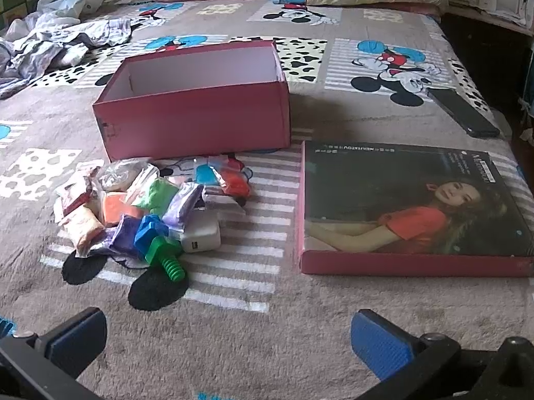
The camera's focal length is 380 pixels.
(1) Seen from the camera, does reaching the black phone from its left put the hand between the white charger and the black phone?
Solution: Yes
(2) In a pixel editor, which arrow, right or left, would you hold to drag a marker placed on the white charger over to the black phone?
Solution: Right
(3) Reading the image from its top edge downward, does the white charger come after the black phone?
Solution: Yes
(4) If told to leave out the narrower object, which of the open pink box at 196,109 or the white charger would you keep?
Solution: The open pink box
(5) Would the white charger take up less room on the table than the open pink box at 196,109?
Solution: Yes
